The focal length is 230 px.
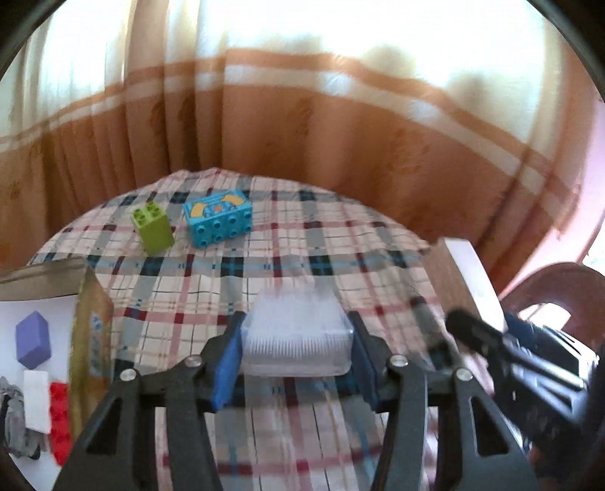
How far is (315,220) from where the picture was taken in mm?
250

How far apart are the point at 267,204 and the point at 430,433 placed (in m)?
0.274

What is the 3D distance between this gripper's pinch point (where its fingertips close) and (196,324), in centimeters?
8.0

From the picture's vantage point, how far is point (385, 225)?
25.9 centimetres

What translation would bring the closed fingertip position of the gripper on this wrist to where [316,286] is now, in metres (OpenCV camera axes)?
(0.018, -0.011, 0.064)

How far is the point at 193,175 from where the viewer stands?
0.965 ft

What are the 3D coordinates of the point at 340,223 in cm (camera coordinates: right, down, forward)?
(4.9, -3.8, 25.0)

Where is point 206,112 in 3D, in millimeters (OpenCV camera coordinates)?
(-163, -266, 337)

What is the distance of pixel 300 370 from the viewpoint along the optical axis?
0.327 ft

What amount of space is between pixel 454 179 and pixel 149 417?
1.603 ft

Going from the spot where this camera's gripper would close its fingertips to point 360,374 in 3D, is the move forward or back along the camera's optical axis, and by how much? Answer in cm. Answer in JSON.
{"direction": "back", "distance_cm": 4.7}

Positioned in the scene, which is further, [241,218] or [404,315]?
[241,218]

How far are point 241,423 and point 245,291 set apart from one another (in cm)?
10.3

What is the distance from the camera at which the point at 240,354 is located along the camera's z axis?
0.097m

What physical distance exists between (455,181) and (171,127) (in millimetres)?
570

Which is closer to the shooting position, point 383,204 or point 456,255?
point 456,255

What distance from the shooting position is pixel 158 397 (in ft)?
0.198

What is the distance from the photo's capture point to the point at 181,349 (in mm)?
141

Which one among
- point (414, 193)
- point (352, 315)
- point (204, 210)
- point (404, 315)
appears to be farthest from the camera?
point (414, 193)

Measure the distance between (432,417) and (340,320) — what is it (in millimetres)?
114

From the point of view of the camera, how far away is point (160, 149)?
0.397 m

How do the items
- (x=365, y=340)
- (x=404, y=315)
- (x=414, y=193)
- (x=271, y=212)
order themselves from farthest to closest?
(x=414, y=193)
(x=271, y=212)
(x=404, y=315)
(x=365, y=340)

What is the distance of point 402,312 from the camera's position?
18.0 centimetres

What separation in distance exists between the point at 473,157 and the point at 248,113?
0.400 metres

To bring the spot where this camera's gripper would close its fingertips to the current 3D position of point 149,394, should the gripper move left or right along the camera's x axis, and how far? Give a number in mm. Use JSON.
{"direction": "left", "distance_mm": 52}

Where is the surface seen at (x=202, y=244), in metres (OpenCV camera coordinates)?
(-0.089, -0.013, 0.209)

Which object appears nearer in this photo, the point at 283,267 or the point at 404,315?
the point at 404,315
